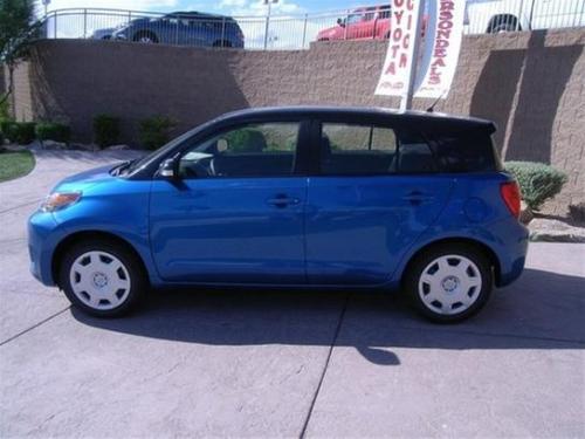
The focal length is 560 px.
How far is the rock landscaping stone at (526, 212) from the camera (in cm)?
728.7
